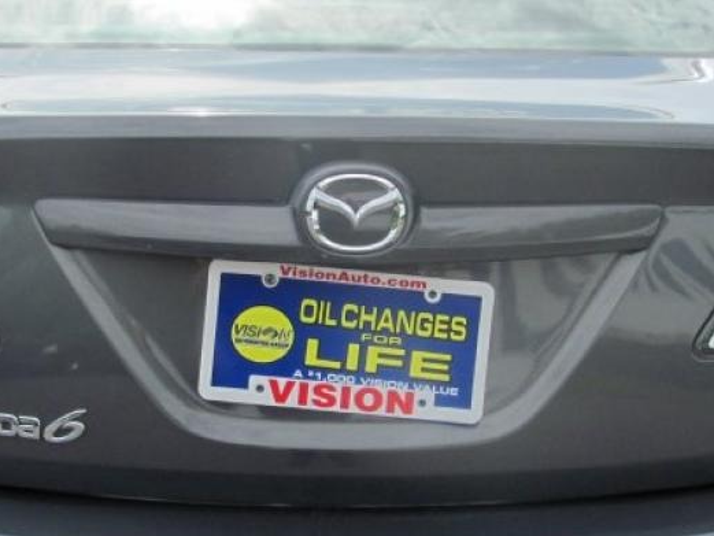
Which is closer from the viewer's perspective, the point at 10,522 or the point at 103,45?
the point at 10,522

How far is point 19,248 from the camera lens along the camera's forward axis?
1890mm

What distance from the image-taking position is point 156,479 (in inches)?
75.5

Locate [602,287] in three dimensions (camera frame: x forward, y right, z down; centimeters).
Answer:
(193, 33, 3)

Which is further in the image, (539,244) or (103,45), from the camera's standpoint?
(103,45)

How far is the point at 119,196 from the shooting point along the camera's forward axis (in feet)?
6.13

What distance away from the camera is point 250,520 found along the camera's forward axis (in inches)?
75.5

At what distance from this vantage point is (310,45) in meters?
2.34

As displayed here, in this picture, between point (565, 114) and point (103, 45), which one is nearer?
point (565, 114)

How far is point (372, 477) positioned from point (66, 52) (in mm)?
864

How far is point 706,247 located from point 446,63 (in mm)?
523

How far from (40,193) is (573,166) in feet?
2.28

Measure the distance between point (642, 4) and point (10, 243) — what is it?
4.25 ft

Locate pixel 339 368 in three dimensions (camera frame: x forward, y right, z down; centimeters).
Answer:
(191, -2, 13)

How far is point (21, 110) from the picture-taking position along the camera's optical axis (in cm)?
194

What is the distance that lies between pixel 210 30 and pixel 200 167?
0.59m

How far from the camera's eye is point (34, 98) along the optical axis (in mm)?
1994

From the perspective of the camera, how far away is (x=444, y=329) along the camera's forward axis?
1.90m

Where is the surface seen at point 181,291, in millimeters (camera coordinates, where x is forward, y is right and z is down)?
(1894, -230, 31)

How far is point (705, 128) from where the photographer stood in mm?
1968

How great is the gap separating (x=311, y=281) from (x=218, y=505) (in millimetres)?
328
